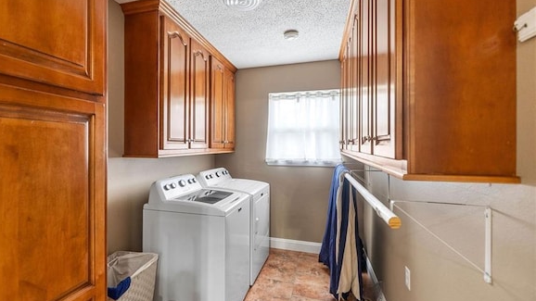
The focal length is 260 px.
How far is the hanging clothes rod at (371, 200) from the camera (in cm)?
123.9
